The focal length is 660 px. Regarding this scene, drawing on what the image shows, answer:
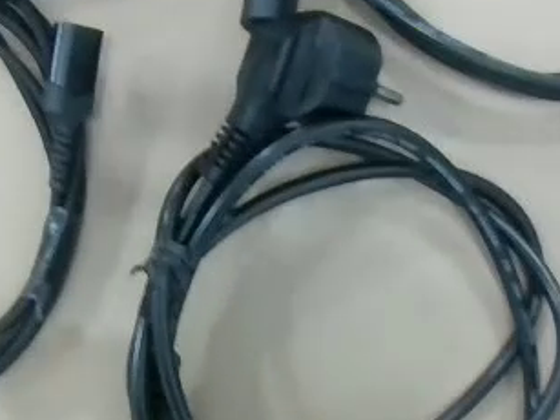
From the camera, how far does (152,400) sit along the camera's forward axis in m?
0.208

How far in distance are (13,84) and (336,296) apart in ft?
0.471

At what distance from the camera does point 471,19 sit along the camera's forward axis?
243 millimetres

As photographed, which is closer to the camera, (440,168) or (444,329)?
(440,168)

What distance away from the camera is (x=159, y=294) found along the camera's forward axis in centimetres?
20.0

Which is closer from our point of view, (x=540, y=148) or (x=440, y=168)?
(x=440, y=168)

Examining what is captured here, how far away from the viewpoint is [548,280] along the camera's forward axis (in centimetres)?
22.7

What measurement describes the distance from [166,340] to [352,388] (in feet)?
0.257

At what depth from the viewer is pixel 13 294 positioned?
23.3 cm

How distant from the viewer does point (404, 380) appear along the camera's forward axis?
0.241 meters

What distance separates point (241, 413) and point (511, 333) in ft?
0.354

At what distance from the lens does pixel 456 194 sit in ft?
0.730

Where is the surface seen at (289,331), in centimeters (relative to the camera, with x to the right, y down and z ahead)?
(0.3, 4.4, 23.9)

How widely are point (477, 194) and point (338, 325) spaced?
0.070 m

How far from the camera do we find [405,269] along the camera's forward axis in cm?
24.1

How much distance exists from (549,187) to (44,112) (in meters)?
0.186

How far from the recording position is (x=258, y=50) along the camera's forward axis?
0.665 ft

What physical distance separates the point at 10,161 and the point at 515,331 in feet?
0.660

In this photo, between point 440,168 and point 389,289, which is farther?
point 389,289

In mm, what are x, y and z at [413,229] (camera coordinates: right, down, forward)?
(49, 6, 241)

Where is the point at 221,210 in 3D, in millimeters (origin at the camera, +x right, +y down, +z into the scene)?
(-18, 0, 205)
